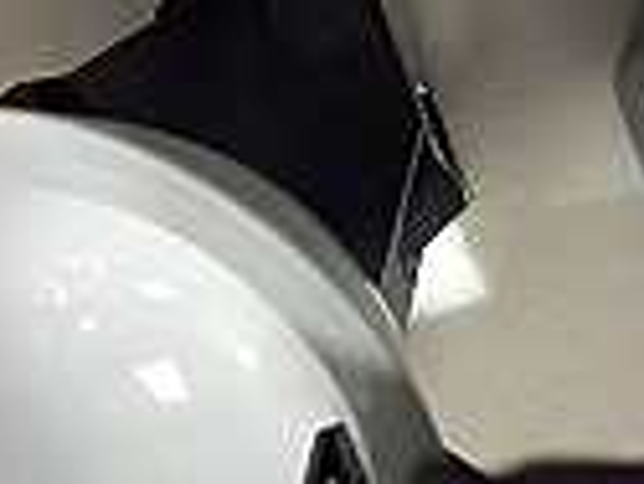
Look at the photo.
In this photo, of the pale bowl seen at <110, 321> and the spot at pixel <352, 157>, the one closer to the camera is the pale bowl seen at <110, 321>.
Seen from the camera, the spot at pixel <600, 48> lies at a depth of 63.3 centimeters.
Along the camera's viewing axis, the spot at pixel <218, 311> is 16.0 centimeters out.
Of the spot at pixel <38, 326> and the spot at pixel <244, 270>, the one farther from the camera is the spot at pixel <38, 326>.
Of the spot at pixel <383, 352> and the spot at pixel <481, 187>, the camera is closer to the spot at pixel <383, 352>.
